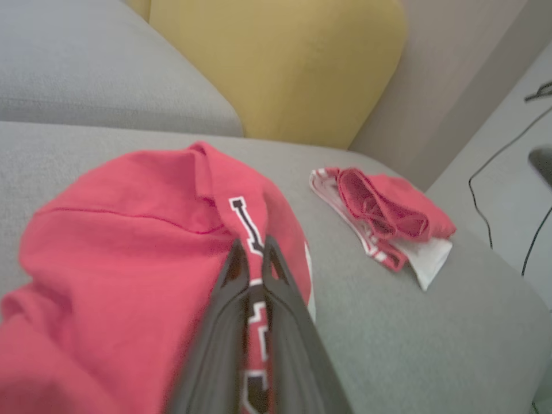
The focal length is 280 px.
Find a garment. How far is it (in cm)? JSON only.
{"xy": [400, 225], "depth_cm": 30.2}
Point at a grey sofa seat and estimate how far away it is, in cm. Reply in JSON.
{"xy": [439, 351], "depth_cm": 25.1}
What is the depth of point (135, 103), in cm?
49.3
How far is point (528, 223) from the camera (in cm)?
67.6
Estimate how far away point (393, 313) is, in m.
0.26
